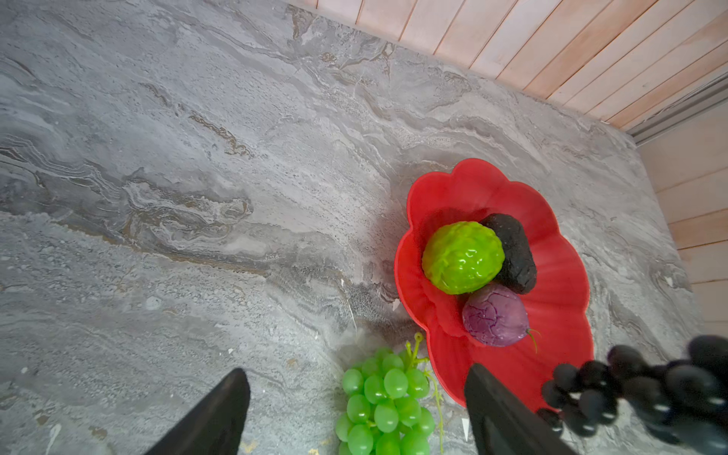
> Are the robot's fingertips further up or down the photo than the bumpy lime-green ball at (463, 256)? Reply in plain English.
The robot's fingertips are further down in the photo.
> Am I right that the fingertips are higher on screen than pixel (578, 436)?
Yes.
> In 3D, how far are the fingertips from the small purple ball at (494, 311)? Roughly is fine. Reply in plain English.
roughly 8 inches
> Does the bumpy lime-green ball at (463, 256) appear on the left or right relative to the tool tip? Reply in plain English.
Right!
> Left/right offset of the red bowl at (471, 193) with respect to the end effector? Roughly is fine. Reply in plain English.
6 inches to the right or so.
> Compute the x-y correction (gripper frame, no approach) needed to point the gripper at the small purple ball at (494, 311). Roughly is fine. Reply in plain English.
It's 5 inches to the right and 3 inches down in the gripper's frame.
